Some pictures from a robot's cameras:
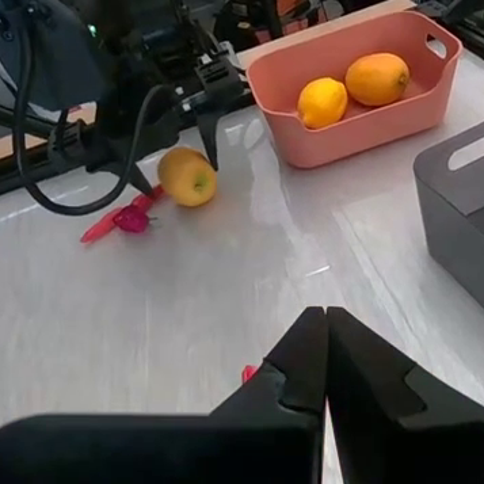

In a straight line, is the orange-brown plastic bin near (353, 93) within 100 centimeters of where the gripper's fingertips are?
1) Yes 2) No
1
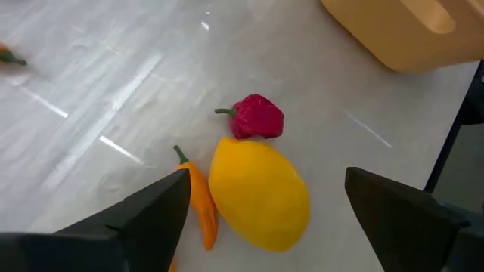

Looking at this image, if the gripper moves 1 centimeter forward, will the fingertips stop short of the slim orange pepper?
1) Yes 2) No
1
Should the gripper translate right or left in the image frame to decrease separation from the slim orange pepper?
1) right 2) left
2
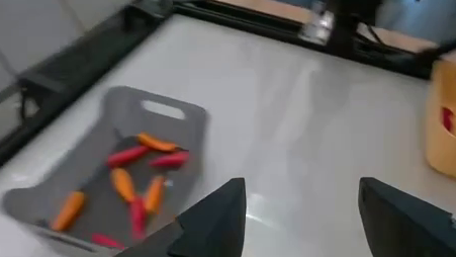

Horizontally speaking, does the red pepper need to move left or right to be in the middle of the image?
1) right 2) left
1
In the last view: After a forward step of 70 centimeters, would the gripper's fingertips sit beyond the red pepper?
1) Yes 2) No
1
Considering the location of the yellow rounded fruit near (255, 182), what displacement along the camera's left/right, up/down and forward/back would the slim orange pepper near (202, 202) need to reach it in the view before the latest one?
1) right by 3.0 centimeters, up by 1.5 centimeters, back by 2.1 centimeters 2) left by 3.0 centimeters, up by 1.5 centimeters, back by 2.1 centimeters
1
